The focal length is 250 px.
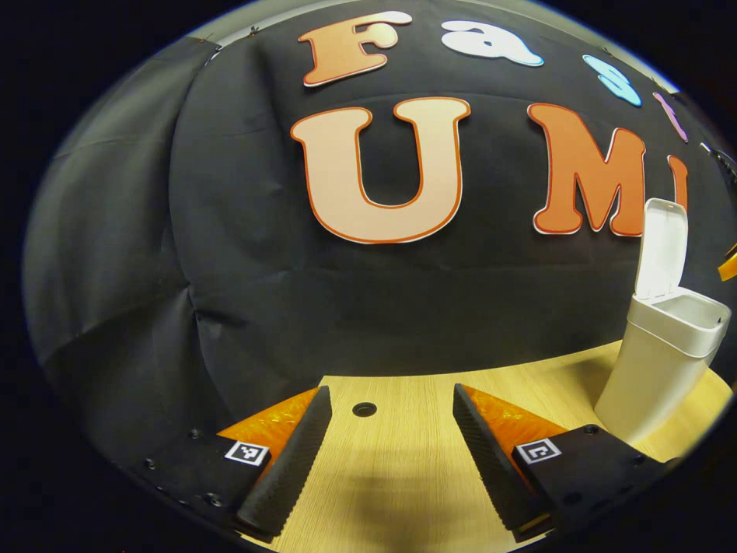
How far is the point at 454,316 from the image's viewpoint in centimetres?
51.6

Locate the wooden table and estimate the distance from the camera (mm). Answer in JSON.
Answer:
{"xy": [399, 432], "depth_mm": 434}

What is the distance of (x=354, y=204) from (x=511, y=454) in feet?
1.569

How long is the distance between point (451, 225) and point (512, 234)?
0.128m

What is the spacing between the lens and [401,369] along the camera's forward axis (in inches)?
23.95

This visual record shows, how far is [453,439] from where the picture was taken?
0.382 metres

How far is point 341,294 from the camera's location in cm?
54.3

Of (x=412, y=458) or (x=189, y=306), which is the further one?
(x=189, y=306)

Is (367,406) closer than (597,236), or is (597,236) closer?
(597,236)

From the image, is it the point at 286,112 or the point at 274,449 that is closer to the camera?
the point at 274,449

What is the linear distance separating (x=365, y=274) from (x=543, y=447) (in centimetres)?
47.1

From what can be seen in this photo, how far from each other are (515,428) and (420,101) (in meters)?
0.547

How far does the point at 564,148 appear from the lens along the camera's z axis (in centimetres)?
31.2

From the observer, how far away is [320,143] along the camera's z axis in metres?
0.439

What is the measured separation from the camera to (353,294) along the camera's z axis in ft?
1.762

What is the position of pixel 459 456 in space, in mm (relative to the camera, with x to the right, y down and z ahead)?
(164, 392, 335)

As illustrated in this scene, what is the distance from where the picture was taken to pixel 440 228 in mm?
443

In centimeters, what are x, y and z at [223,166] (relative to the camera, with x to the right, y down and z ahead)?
(-31.7, -26.6, 42.1)
